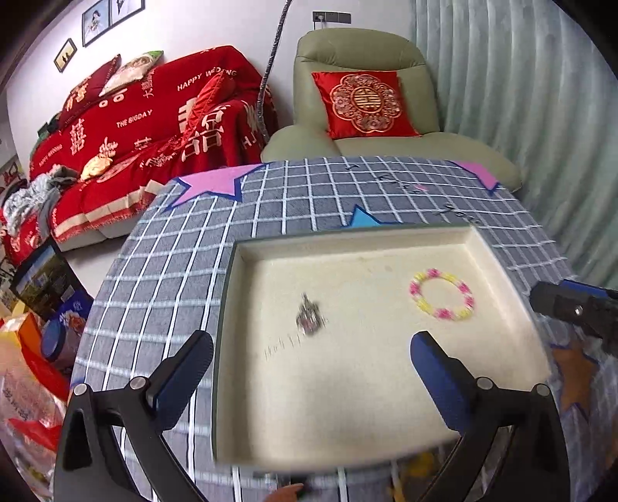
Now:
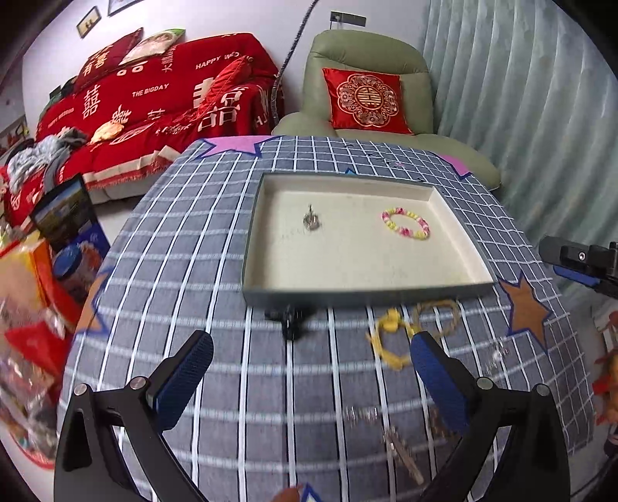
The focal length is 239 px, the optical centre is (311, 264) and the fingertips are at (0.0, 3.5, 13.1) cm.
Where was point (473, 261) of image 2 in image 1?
[527, 339]
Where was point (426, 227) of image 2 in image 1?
[469, 296]
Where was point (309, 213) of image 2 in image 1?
[305, 306]
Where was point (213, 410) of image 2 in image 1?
out of view
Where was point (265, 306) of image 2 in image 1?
[253, 466]
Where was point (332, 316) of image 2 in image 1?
[343, 470]
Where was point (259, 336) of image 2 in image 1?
[252, 496]
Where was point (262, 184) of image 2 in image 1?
[236, 256]
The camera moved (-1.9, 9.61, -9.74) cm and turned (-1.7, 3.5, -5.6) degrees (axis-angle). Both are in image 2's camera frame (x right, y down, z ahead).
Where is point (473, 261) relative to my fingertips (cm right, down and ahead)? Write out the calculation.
In image 1: (527, 339)
Lens distortion: too large to triangulate
Estimated depth ≈ 27.2 cm
Right of the camera ≈ 22.1 cm
Down from the camera ≈ -0.4 cm
Offset = (right, down, depth) − fingertips = (22.1, -0.4, 27.2) − (0.0, 3.5, 13.1) = (22.1, -3.9, 14.1) cm
Between the fingers? no
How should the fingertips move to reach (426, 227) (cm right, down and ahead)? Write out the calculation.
In image 1: (469, 296)
Lens distortion: too large to triangulate
Estimated depth ≈ 31.9 cm
Right of the camera ≈ 16.9 cm
Down from the camera ≈ -5.4 cm
Offset = (right, down, depth) − fingertips = (16.9, -5.4, 31.9) − (0.0, 3.5, 13.1) = (16.9, -8.9, 18.8) cm
Between the fingers? no
